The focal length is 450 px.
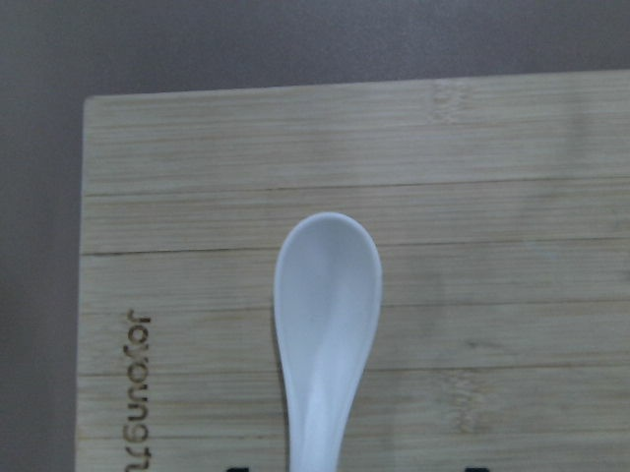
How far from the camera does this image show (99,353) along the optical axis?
16.9 cm

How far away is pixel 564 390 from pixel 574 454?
0.022 meters

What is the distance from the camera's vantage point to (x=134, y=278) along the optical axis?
0.172 metres

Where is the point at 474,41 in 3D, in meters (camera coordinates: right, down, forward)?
(0.067, -0.081, 0.191)

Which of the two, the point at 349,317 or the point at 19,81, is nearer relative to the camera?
the point at 349,317

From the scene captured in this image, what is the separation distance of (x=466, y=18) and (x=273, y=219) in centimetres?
11.9

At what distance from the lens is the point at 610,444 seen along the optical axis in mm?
158

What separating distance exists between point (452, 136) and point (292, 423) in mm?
119

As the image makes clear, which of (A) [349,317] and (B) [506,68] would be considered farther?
(B) [506,68]

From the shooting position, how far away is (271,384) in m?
0.166

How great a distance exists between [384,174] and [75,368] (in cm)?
14.6

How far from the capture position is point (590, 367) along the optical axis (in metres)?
0.161

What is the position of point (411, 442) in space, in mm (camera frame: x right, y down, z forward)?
(34, 74, 162)

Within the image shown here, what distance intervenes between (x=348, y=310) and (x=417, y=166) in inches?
2.37

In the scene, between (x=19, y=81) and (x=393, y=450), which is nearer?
(x=393, y=450)

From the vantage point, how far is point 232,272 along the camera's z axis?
17.1cm

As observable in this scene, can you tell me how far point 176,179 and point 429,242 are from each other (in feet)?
0.325

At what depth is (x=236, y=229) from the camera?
17.2cm

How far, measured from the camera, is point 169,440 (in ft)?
0.541

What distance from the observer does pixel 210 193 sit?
17.4cm

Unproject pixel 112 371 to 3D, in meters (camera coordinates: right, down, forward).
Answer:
(-0.075, 0.051, 0.168)
